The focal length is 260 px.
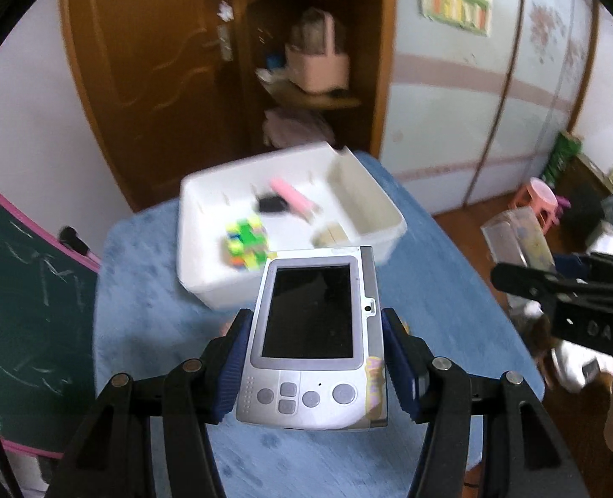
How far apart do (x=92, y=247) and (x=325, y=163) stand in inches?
40.50

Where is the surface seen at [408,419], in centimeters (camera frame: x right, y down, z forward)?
(11.9, 20.4, 24.3)

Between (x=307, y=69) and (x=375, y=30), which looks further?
(x=307, y=69)

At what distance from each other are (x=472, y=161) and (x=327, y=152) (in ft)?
3.498

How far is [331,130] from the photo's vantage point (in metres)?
1.034

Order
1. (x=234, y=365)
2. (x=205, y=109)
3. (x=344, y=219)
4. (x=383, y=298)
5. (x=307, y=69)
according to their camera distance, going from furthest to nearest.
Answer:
(x=205, y=109) > (x=307, y=69) > (x=344, y=219) > (x=383, y=298) > (x=234, y=365)

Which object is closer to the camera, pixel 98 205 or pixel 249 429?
pixel 249 429

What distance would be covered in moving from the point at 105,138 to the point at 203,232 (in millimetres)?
1132

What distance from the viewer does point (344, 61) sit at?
70.7 centimetres

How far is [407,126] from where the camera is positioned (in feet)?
2.702

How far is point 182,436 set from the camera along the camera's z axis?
1.76 inches

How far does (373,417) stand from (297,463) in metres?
0.240

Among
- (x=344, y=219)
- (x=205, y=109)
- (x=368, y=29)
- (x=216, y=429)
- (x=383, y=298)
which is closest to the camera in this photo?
(x=216, y=429)

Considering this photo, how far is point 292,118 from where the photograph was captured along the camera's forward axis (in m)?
1.070

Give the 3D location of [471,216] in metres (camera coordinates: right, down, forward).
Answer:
(0.991, -0.195, 1.329)

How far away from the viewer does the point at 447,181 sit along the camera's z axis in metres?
1.141

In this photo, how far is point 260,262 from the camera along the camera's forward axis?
371mm

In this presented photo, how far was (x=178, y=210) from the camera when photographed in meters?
0.484

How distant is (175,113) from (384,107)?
97.3cm

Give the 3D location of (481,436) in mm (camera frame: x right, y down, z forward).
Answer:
(220, 241, 208)

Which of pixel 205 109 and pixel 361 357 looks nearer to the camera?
pixel 361 357

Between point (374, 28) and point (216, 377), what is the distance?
846 millimetres

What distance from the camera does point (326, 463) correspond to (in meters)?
0.219
